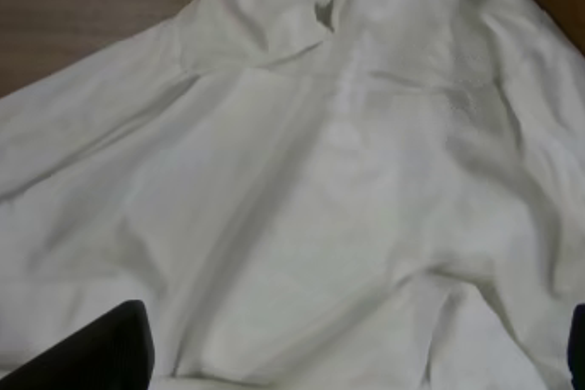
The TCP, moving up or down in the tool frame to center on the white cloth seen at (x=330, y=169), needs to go 6.2 cm down.
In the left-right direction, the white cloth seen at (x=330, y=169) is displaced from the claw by 2.2 cm left.
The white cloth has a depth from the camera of 27.5 cm.
